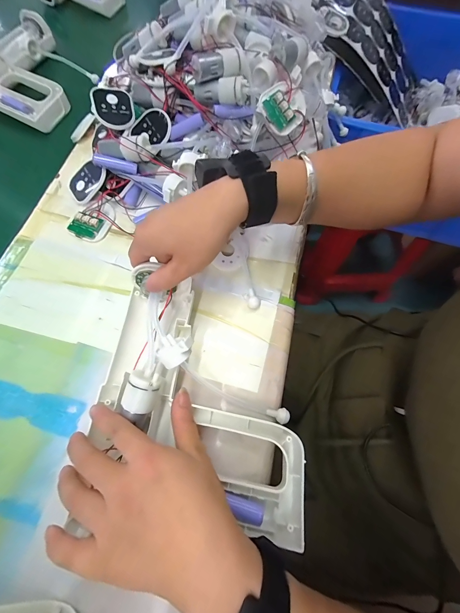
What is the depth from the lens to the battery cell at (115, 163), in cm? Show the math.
Edge pixels: (92, 159), (137, 170)
Actual size parallel to the image plane ≈ 5.7 cm
Apparent size = √((137 − 92)² + (170 − 159)²) = 46 px
Focal length ≈ 270 px
Distance = focal length × actual size ÷ apparent size = 270 × 5.7 ÷ 46 = 33.5 cm
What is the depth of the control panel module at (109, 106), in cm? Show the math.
Edge pixels: (91, 108), (134, 108)
Actual size parallel to the image plane ≈ 5.5 cm
Apparent size = 134 − 91 = 43 px
Distance = focal length × actual size ÷ apparent size = 270 × 5.5 ÷ 43 = 34.5 cm
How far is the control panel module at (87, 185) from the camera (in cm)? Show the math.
Edge pixels: (103, 168), (76, 201)
Actual size parallel to the image plane ≈ 5.5 cm
Apparent size = √((103 − 76)² + (201 − 168)²) = 43 px
Distance = focal length × actual size ÷ apparent size = 270 × 5.5 ÷ 43 = 34.5 cm
